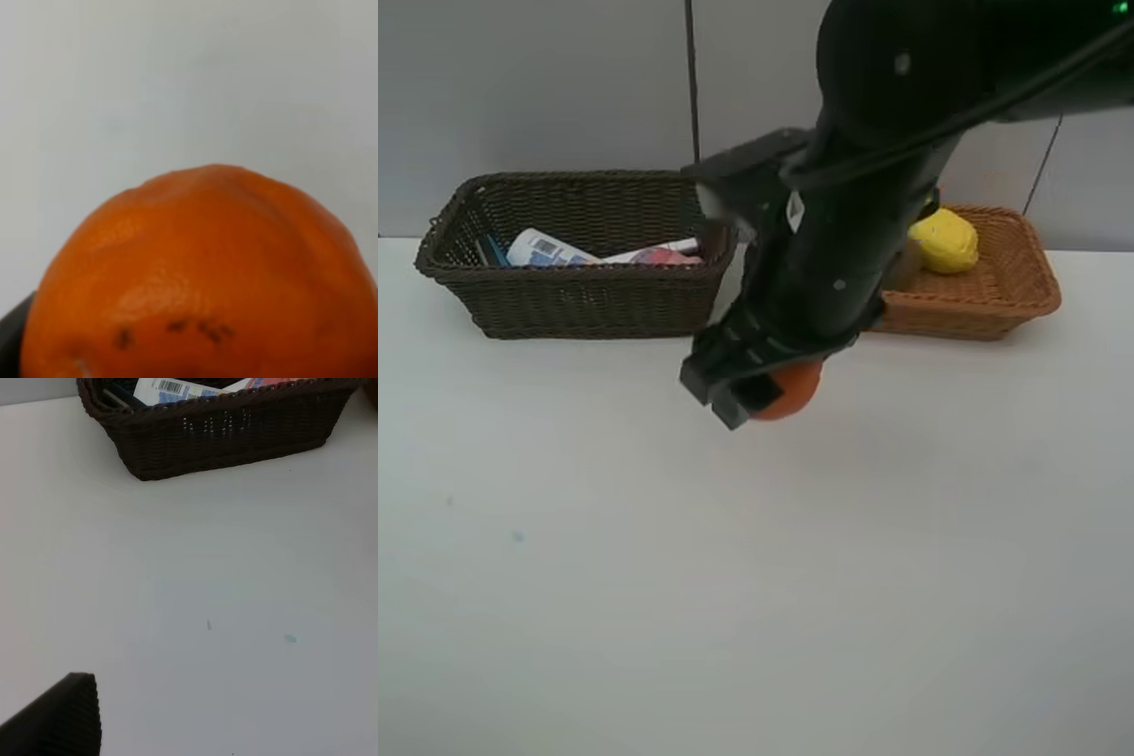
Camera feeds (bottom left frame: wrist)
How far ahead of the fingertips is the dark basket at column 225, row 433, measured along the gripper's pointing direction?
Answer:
approx. 39.9 cm
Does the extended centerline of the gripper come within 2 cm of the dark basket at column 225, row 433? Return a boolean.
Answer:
false
